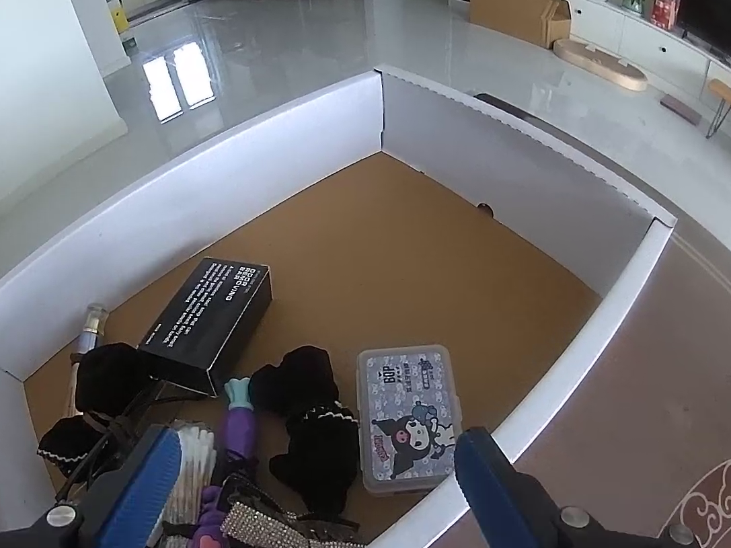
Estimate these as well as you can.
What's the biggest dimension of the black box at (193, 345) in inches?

4.1 in

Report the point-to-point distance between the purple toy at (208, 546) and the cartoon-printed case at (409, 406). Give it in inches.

5.9 in

